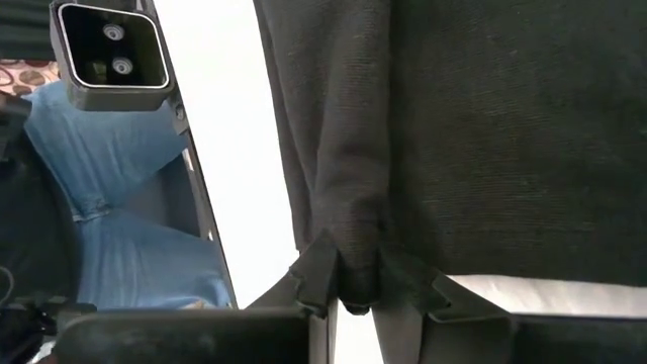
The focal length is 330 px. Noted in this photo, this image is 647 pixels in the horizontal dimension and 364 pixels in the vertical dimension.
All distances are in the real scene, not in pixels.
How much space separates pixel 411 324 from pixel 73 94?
0.631ft

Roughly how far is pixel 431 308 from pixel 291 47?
0.317 feet

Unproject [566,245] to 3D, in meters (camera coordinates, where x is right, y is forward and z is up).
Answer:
(0.066, 0.088, -0.017)

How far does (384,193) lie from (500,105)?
0.136 feet

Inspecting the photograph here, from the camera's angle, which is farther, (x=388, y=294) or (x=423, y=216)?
(x=423, y=216)

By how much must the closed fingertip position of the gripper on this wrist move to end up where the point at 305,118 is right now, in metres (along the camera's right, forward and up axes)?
(-0.017, 0.009, 0.042)

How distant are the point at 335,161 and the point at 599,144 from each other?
0.230ft

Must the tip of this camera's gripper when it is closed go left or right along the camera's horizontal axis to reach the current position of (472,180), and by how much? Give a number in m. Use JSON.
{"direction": "right", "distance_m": 0.034}

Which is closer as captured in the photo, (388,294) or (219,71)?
(388,294)

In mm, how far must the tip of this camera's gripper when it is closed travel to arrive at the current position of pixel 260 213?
56

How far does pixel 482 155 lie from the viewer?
3.75 inches

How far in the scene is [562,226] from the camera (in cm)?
8.8

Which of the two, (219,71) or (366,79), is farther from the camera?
(219,71)

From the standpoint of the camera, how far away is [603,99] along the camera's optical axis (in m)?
0.081

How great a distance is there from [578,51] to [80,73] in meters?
0.206

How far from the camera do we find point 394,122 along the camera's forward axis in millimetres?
108

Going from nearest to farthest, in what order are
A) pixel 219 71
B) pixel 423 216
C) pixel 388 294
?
pixel 388 294, pixel 423 216, pixel 219 71

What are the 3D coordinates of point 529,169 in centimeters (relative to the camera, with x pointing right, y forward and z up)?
(5.7, 9.0, 0.4)

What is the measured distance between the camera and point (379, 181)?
0.102 meters

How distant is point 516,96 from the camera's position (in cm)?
9.0

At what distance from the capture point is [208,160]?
167 millimetres

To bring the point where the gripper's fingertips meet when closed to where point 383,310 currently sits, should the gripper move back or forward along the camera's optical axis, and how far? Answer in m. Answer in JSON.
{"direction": "back", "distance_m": 0.025}

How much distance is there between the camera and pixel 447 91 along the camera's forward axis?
99mm

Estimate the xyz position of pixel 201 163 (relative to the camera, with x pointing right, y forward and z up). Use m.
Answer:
(-0.064, 0.171, 0.011)

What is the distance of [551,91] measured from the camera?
0.282 feet

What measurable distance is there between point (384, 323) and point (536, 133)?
65 millimetres

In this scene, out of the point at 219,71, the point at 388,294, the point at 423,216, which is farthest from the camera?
the point at 219,71
